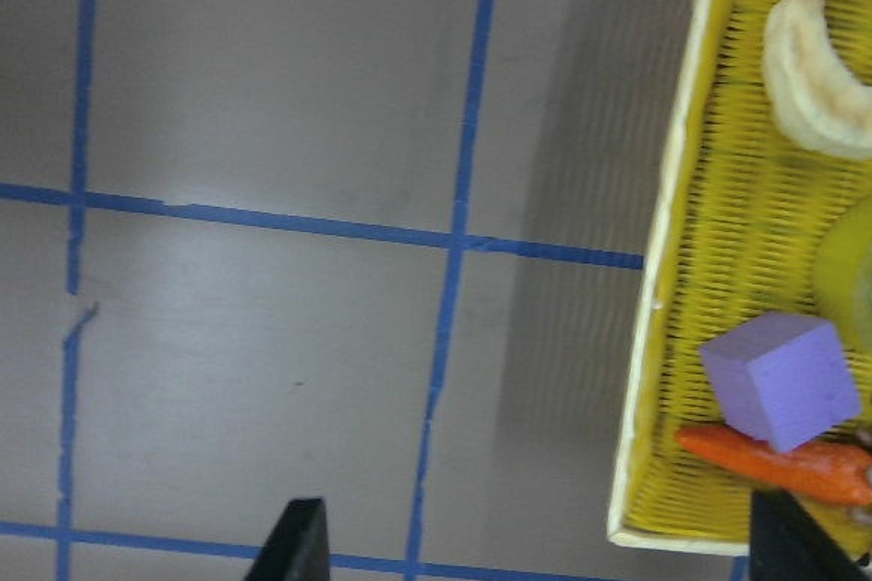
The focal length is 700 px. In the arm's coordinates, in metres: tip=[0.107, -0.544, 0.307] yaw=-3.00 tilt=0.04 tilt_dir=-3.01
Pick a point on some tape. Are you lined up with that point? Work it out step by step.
Tape: at (863, 241)
Going straight down, the gripper lands at: (485, 299)
Gap right in the image ≈ 0.226 m
Gap up in the image ≈ 0.036 m
Image right, in the arm's axes = (cos(yaw), sin(yaw)) = (cos(-3.00), sin(-3.00)) = (-0.990, -0.141)
Image up, in the arm's axes = (-sin(yaw), cos(yaw)) = (0.141, -0.990)
Move = gap right * image right + gap up * image up = 0.226 * (-0.990, -0.141) + 0.036 * (0.141, -0.990) = (-0.219, -0.068) m
Goal = tip + move = (0.107, -0.544) + (-0.219, -0.068) = (-0.112, -0.612) m
Distance to move = sqrt((-0.219)^2 + (-0.068)^2) = 0.229 m
Lined up (within 0.02 m)? 0.229 >= 0.02, so no
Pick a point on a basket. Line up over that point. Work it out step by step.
Basket: at (746, 205)
Going straight down, the gripper lands at: (485, 299)
Gap right in the image ≈ 0.171 m
Gap up in the image ≈ 0.058 m
Image right, in the arm's axes = (cos(yaw), sin(yaw)) = (cos(-3.00), sin(-3.00)) = (-0.990, -0.141)
Image up, in the arm's axes = (-sin(yaw), cos(yaw)) = (0.141, -0.990)
Move = gap right * image right + gap up * image up = 0.171 * (-0.990, -0.141) + 0.058 * (0.141, -0.990) = (-0.161, -0.082) m
Goal = tip + move = (0.107, -0.544) + (-0.161, -0.082) = (-0.054, -0.626) m
Distance to move = sqrt((-0.161)^2 + (-0.082)^2) = 0.181 m
Lined up before moving (within 0.02 m)? 0.181 >= 0.02, so no
